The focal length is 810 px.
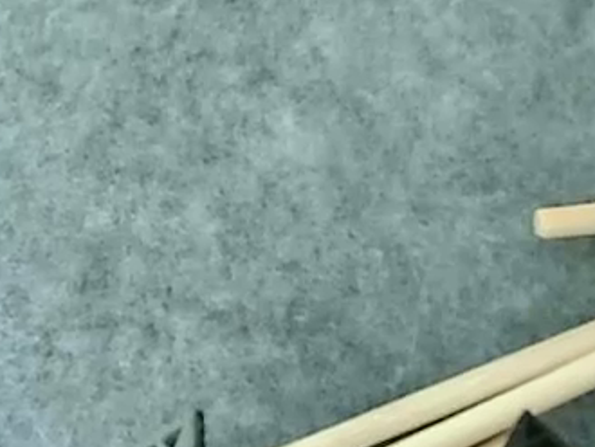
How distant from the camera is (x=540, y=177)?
5.93 inches

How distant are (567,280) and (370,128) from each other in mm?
45

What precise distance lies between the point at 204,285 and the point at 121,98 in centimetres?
4.0

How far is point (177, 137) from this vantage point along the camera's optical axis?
15.8 cm

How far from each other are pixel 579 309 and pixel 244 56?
0.256ft

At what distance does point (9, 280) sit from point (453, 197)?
8.6cm

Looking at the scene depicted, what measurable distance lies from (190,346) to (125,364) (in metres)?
0.01

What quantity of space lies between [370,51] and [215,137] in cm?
3.3

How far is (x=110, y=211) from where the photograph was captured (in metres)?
0.16

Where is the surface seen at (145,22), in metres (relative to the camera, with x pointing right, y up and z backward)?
(-0.029, 0.039, -0.162)

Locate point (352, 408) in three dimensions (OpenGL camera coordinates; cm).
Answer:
(1.0, -3.4, -14.7)

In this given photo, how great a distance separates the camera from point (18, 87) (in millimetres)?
162

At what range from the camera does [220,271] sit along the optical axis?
15.3 centimetres

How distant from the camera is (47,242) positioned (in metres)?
0.16

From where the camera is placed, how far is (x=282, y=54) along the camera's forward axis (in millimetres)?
159

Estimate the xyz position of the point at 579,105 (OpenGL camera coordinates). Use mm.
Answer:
(51, 21, -152)

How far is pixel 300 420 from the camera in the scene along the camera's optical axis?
147 mm

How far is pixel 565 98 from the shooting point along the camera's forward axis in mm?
153
